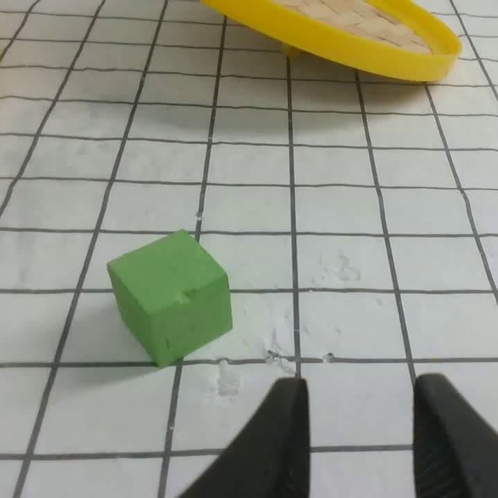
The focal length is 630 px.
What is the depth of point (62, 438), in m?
0.21
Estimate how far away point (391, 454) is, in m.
0.22
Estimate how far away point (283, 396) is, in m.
0.10
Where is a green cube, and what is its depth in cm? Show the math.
Position in the image: (170, 297)
Endpoints: (143, 245), (204, 345)
Span in the image = √((204 - 143)² + (345 - 245)²) = 117 px
True span ≈ 4.4 cm
Depth = focal length · true span / span in the image = 630 · 4.4 / 117 = 23.7 cm
